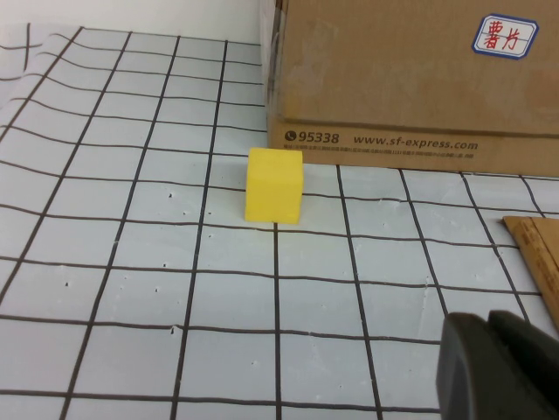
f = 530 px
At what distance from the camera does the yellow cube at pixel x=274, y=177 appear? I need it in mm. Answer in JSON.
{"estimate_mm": 330}
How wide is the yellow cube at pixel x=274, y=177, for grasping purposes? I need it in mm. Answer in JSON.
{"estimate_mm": 35}
